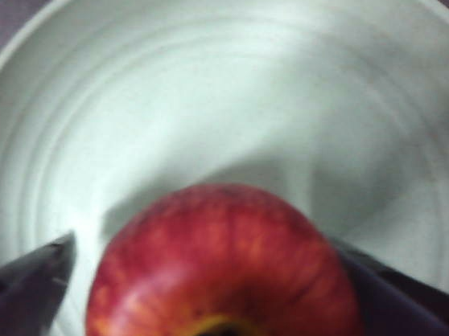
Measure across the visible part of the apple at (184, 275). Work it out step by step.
Real size ≈ 5.4 cm
Endpoints: (96, 275), (346, 275)
Size in the image = 346 − 96 = 250 px
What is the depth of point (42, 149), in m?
0.126
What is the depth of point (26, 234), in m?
0.129
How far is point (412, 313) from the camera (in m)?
0.087
